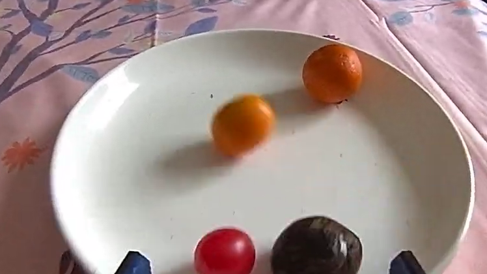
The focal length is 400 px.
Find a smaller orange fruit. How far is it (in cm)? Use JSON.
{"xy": [244, 124], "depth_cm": 24.2}
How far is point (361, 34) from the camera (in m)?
0.41
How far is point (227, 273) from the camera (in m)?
0.18
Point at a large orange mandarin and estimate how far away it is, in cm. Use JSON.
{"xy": [332, 74], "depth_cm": 28.1}
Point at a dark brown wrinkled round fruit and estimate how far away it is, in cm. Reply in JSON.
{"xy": [316, 258], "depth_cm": 18.0}
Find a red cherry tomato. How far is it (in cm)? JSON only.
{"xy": [224, 256], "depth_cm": 18.0}
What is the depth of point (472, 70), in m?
0.36
